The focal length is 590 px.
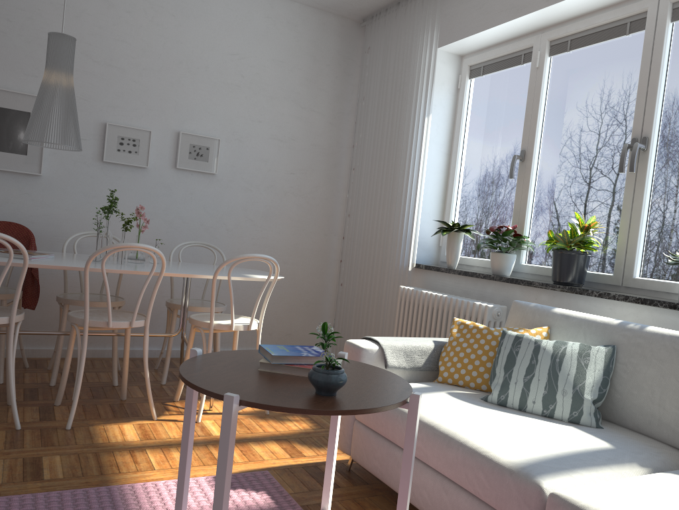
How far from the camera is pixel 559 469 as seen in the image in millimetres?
1737

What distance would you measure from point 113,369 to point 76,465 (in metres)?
1.25

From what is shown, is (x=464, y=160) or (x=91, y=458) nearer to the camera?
(x=91, y=458)

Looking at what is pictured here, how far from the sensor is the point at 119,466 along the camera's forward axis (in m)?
2.47

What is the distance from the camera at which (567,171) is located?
3.36 meters

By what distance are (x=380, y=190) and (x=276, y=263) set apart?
4.92ft

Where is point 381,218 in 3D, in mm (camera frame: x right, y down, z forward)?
(318, -356, 4439)

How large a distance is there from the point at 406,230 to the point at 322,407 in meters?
2.96

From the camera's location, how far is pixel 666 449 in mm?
2022

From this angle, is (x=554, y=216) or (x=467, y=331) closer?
(x=467, y=331)

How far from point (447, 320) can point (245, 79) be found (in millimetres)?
2502

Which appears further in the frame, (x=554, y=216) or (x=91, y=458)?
(x=554, y=216)

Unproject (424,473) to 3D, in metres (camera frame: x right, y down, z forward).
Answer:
(0.30, 0.74, 2.09)

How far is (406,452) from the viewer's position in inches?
57.4

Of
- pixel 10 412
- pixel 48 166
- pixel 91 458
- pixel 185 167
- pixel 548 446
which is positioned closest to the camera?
pixel 548 446

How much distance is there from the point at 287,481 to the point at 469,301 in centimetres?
144

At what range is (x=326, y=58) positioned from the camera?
493cm

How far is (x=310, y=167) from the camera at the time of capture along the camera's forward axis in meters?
4.95

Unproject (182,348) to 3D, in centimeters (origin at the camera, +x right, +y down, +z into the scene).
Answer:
(-101, 53, 377)

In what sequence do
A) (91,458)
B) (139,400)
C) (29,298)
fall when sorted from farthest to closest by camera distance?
(29,298) > (139,400) > (91,458)

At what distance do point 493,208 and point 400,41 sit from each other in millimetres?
1487

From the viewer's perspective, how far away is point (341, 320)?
4.90m

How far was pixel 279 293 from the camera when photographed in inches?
194
